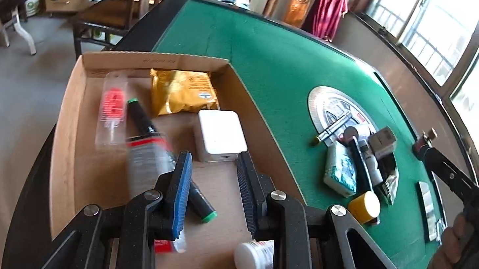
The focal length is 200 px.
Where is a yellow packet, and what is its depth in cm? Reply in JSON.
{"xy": [176, 90], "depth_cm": 22.4}
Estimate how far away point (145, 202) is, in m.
0.070
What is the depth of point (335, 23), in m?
1.067
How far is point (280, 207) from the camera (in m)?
0.071
